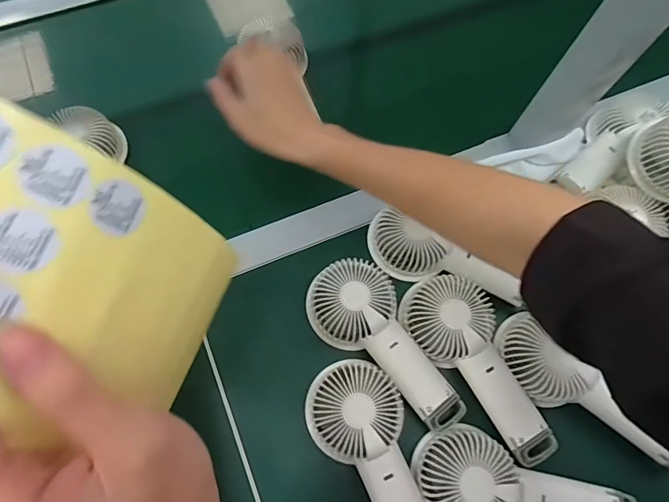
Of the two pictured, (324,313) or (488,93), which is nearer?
(324,313)

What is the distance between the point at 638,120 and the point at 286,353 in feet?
1.527

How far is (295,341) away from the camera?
0.441m

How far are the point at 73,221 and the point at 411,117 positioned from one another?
80.9cm

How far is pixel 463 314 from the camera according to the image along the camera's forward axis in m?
0.399

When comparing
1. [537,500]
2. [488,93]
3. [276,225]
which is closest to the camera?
[537,500]

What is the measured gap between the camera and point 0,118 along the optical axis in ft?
0.467

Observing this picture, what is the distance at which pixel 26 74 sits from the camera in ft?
1.690

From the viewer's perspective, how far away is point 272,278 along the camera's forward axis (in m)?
0.444

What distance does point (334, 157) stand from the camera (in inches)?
14.77

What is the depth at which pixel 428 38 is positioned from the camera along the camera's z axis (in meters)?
0.772

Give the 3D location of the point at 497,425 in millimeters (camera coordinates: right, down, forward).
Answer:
(146, 157, 385)

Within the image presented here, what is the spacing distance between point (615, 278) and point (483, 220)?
0.304 feet

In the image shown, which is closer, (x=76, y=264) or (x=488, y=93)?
(x=76, y=264)

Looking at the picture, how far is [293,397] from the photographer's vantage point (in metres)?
0.416

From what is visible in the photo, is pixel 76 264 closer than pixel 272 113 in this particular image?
Yes

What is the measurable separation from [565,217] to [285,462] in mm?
313

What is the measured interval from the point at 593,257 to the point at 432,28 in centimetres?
63.3

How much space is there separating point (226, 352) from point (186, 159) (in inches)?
8.81

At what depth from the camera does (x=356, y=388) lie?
0.376 m

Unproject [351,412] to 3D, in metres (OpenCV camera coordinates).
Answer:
(0.014, 0.139, 0.365)

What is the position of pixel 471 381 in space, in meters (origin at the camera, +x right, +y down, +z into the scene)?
(0.126, 0.121, 0.396)

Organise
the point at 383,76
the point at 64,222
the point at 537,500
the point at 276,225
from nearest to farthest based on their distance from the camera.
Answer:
1. the point at 64,222
2. the point at 537,500
3. the point at 276,225
4. the point at 383,76
